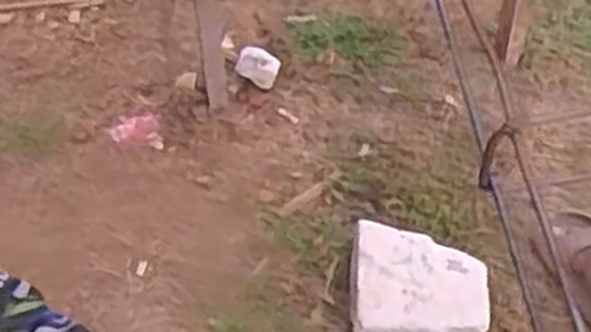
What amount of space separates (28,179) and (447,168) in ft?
2.391

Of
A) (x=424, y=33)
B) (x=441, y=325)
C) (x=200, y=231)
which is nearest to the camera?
(x=441, y=325)

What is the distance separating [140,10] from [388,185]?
614 mm

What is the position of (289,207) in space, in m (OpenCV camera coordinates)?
(-0.011, 0.070, 1.642)

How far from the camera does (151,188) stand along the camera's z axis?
1649 millimetres

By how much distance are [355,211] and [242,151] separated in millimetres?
228

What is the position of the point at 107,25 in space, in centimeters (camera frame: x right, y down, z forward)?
(-36.3, -27.2, 185.2)

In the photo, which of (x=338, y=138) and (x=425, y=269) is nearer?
(x=425, y=269)

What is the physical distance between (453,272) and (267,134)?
1.436ft

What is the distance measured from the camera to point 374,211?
5.398 ft

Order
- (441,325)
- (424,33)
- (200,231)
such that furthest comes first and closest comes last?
(424,33), (200,231), (441,325)

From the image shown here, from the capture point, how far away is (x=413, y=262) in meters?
1.476

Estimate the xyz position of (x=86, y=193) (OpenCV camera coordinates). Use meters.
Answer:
(-0.357, 0.046, 1.634)

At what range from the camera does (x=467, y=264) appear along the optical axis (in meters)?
1.485

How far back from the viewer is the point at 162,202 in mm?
1637

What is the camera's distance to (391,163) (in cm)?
168.3

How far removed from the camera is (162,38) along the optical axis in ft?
5.996

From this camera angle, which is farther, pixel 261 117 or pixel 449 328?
pixel 261 117

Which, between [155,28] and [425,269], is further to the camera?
[155,28]

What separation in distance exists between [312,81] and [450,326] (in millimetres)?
563

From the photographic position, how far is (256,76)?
174.9 centimetres

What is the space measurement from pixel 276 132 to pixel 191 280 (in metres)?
0.325

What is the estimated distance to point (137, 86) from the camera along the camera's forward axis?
1.743 m
